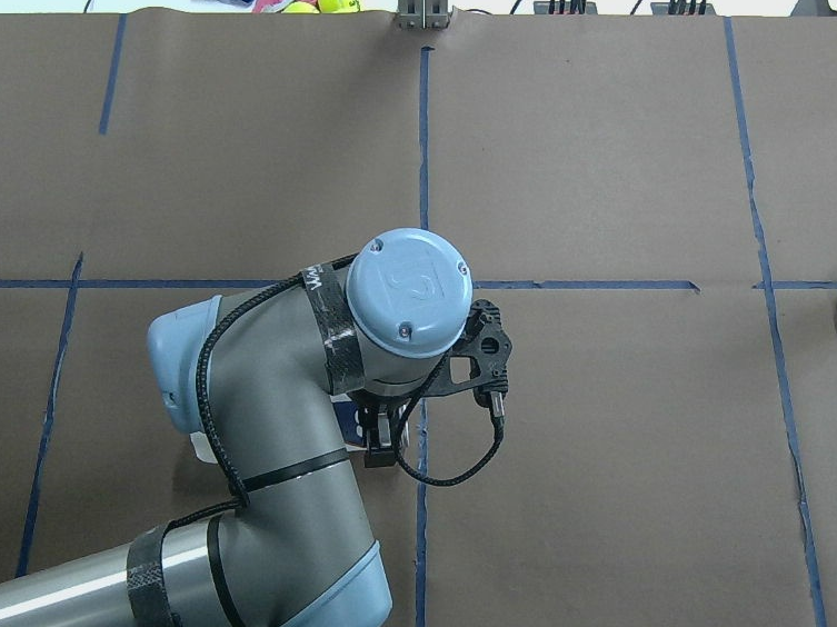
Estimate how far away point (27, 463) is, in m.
0.82
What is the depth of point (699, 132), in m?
0.98
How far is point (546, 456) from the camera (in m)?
0.83
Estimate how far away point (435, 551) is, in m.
0.79
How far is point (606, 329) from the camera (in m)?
0.88
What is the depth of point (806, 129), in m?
0.98
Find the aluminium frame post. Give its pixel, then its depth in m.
(422, 2), 0.992 m
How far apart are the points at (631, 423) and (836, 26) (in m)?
0.64
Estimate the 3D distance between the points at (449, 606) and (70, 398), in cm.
46.3
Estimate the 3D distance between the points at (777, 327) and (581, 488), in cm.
30.0
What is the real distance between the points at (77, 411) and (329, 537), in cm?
50.9
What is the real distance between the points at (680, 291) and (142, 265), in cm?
62.2
